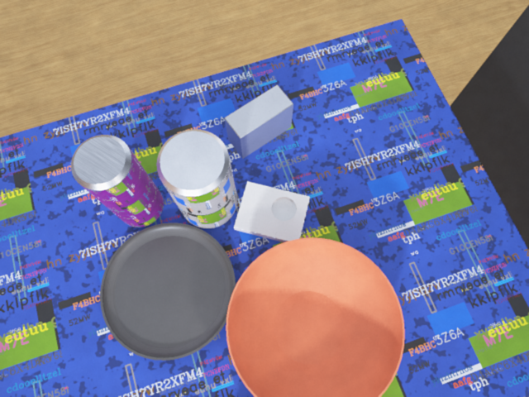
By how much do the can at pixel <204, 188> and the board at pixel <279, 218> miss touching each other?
Roughly 0.005 m

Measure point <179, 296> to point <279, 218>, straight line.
Roughly 0.140 m

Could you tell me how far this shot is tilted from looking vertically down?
Roughly 18 degrees

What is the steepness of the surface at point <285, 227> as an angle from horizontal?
Roughly 0 degrees

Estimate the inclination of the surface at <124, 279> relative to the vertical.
Roughly 90 degrees

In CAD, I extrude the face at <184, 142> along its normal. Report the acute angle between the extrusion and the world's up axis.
Roughly 0 degrees

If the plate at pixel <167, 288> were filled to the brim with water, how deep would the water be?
Roughly 0.008 m

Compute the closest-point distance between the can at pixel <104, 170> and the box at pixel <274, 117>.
Roughly 0.103 m

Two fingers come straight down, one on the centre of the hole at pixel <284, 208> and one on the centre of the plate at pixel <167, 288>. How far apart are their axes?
Roughly 0.154 m

